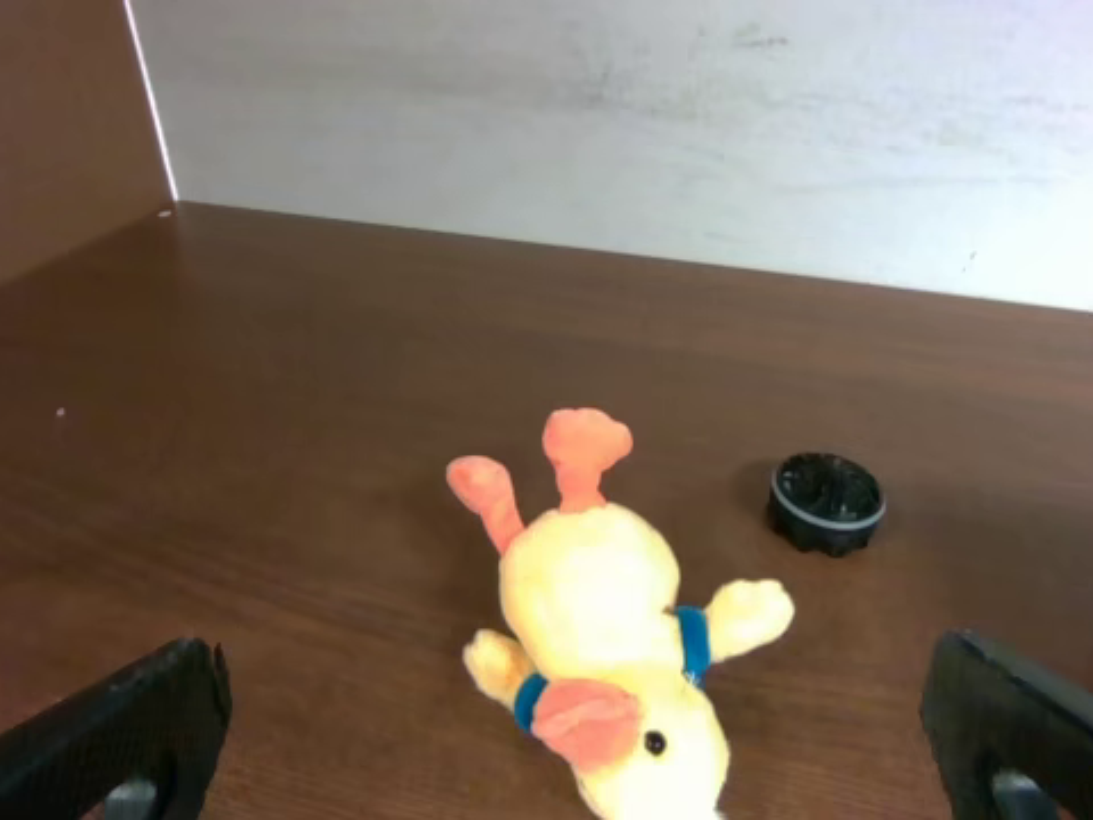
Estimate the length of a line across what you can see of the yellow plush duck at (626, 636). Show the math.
True size ≈ 14.4 cm
Edges: (455, 462), (722, 733)
Size in pixels = √((722 - 455)² + (733 - 462)²) = 380 px
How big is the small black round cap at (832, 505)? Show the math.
True size ≈ 5.1 cm
Edges: (771, 493), (883, 515)
Size in pixels = √((883 - 771)² + (515 - 493)²) = 114 px
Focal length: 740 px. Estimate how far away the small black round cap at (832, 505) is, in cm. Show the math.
Distance from the camera = focal length × true size / size in pixels = 740 × 5.1 / 114 = 33.1 cm
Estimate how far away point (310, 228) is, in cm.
65.4
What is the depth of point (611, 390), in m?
0.457
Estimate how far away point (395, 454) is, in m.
0.397
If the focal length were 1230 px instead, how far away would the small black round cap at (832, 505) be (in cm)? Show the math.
Distance from the camera = focal length × true size / size in pixels = 1230 × 5.1 / 114 = 55.0 cm
